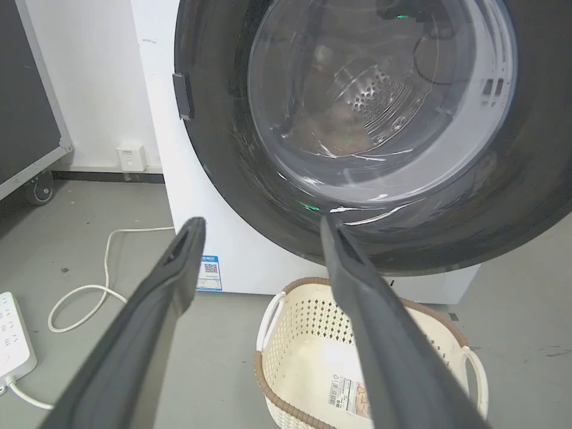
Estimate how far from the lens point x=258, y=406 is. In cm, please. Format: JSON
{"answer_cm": 51.2}
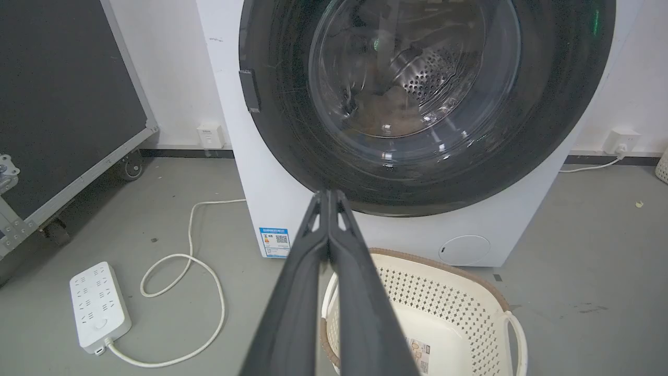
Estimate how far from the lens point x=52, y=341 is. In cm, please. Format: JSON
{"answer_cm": 53.7}
